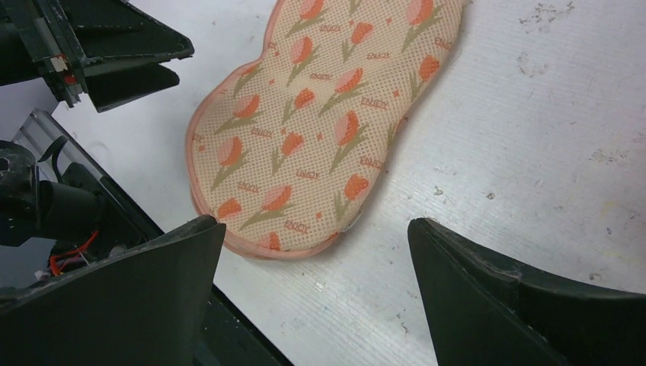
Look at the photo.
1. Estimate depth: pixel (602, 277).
about 20.4 centimetres
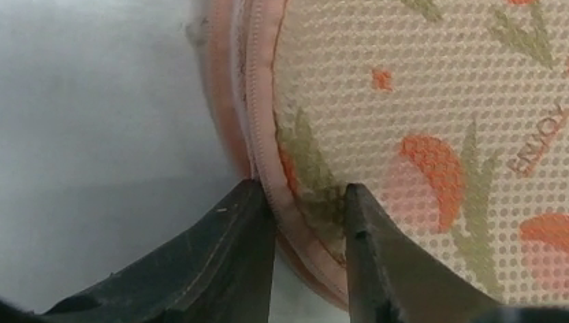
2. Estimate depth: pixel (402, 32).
about 13.4 centimetres
